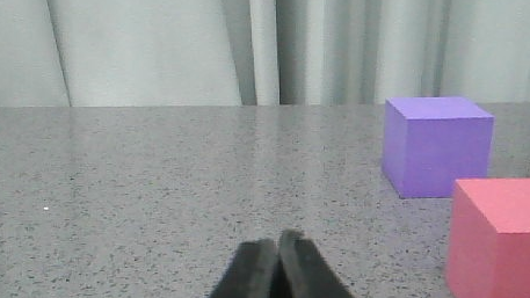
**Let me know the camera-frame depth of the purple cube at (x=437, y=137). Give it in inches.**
15.5in

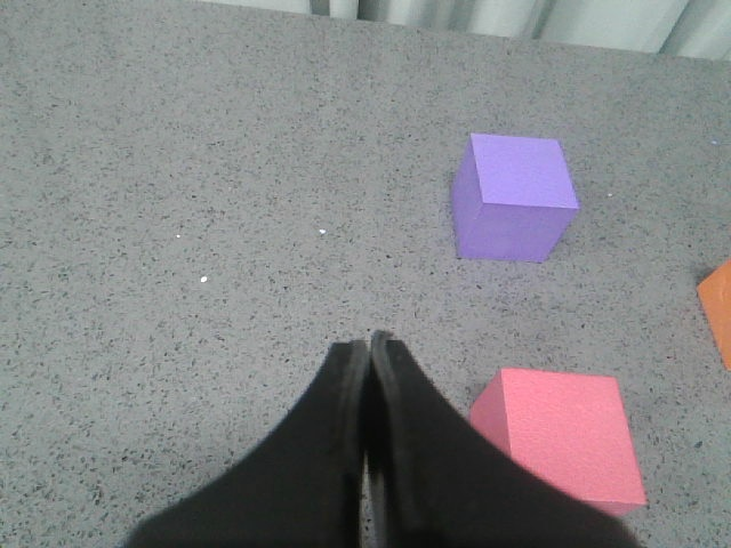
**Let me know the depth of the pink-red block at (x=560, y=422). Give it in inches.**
10.4in

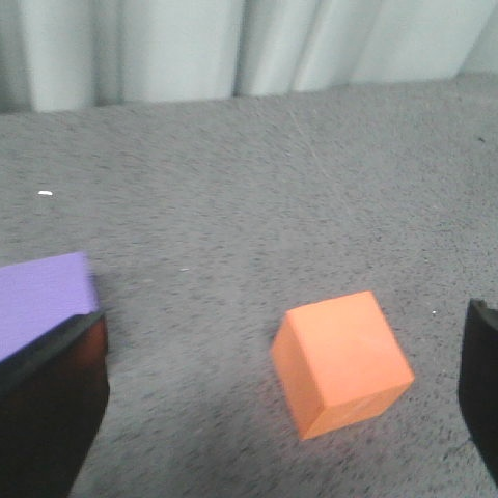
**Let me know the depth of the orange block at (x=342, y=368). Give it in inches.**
11.4in

